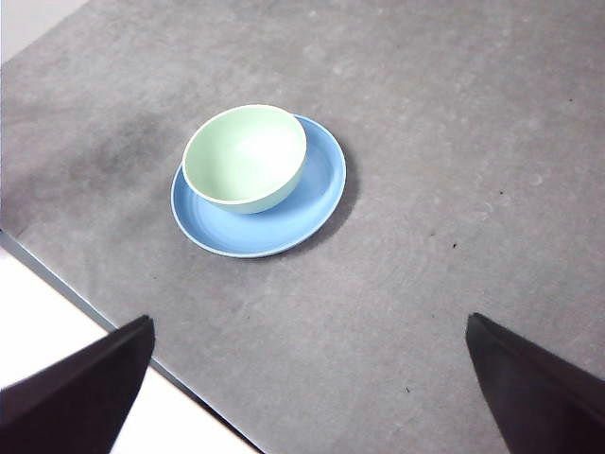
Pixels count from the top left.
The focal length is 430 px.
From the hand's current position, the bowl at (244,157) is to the left.
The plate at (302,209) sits 0.34 metres from the gripper's fingertips.
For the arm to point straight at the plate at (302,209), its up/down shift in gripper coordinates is 0.08 metres down.
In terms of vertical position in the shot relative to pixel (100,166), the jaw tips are further down.
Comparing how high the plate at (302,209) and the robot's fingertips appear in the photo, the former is higher.
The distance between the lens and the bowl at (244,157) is 0.50 metres.
